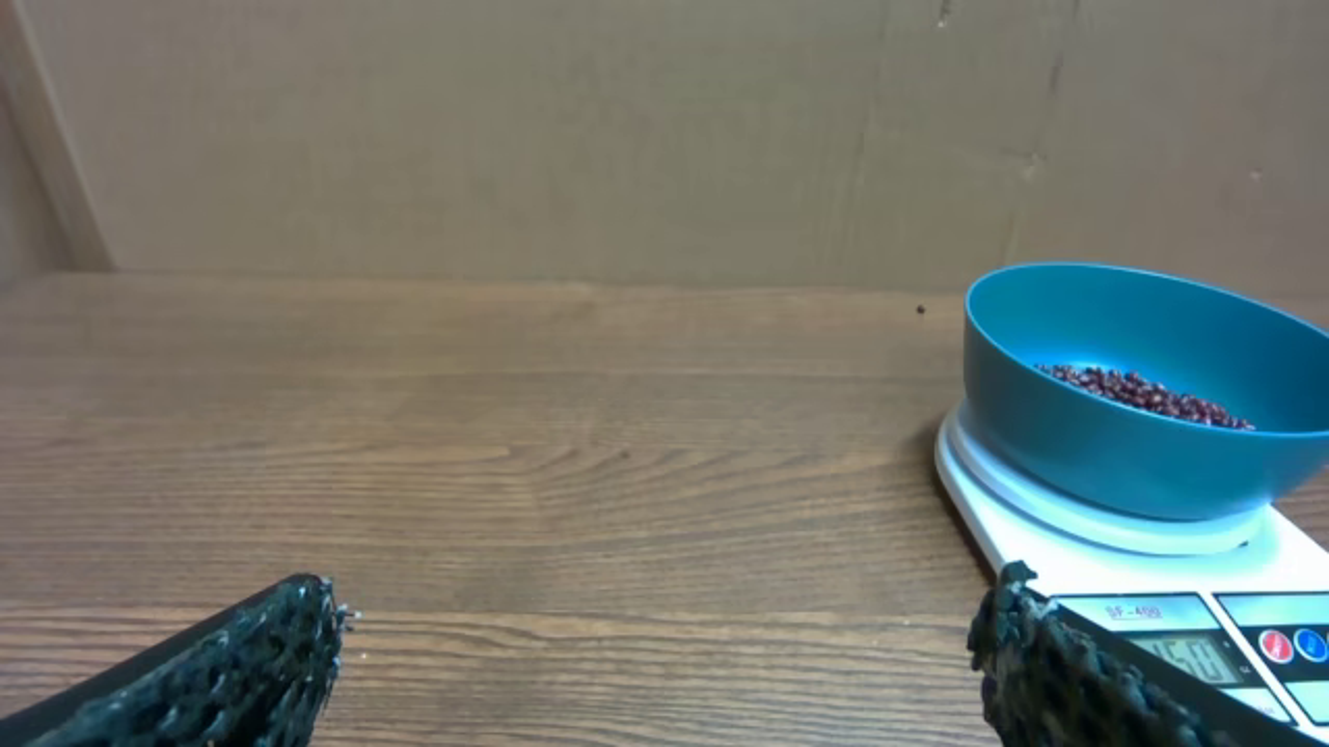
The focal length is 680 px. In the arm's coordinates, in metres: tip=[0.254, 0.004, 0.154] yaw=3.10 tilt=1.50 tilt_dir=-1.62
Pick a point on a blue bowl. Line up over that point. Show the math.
Blue bowl: pixel (1082, 314)
Going straight down, the gripper lands: below the image
Gap right in the image ≈ 0.250 m
Gap up in the image ≈ 0.297 m
Image right, in the arm's axes = (cos(yaw), sin(yaw)) = (cos(3.10), sin(3.10)) = (-0.999, 0.042)
Image up, in the arm's axes = (-sin(yaw), cos(yaw)) = (-0.042, -0.999)
Move = gap right * image right + gap up * image up = 0.250 * (-0.999, 0.042) + 0.297 * (-0.042, -0.999) = (-0.262, -0.286) m
New position = tip + move = (0.254, 0.004) + (-0.262, -0.286) = (-0.008, -0.282) m
Distance to move = sqrt((-0.262)^2 + (-0.286)^2) = 0.388 m
Lined up already (within 0.02 m)? 0.388 >= 0.02, so no
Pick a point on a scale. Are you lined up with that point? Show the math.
Scale: pixel (1201, 588)
Going straight down, the gripper lands: below the image
Gap right in the image ≈ 0.238 m
Gap up in the image ≈ 0.140 m
Image right, in the arm's axes = (cos(yaw), sin(yaw)) = (cos(3.10), sin(3.10)) = (-0.999, 0.042)
Image up, in the arm's axes = (-sin(yaw), cos(yaw)) = (-0.042, -0.999)
Move = gap right * image right + gap up * image up = 0.238 * (-0.999, 0.042) + 0.140 * (-0.042, -0.999) = (-0.244, -0.130) m
New position = tip + move = (0.254, 0.004) + (-0.244, -0.130) = (0.010, -0.126) m
Distance to move = sqrt((-0.244)^2 + (-0.130)^2) = 0.276 m
Lined up (within 0.02 m)? 0.276 >= 0.02, so no
